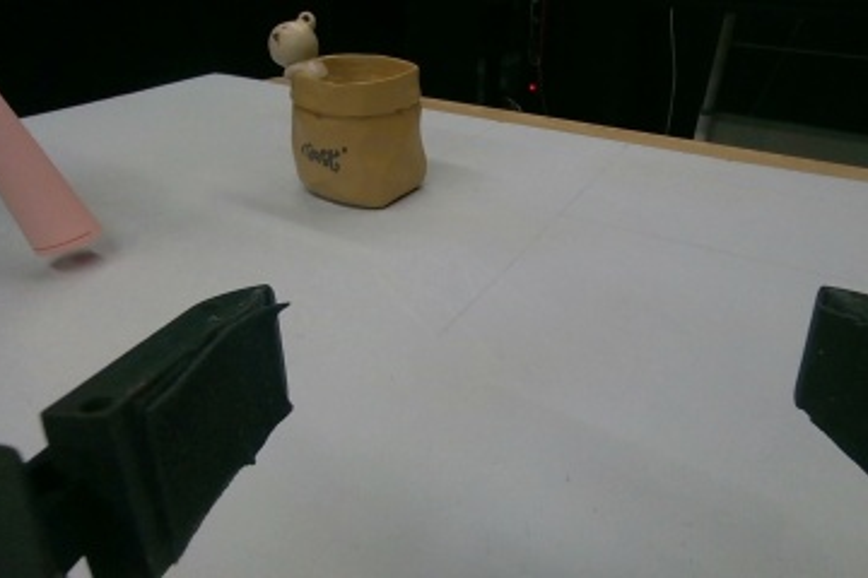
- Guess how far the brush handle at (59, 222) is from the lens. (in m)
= 0.255
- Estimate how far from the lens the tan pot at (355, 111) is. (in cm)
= 29.0
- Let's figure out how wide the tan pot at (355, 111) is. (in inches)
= 3.0
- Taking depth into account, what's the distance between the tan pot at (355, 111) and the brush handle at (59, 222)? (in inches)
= 6.1
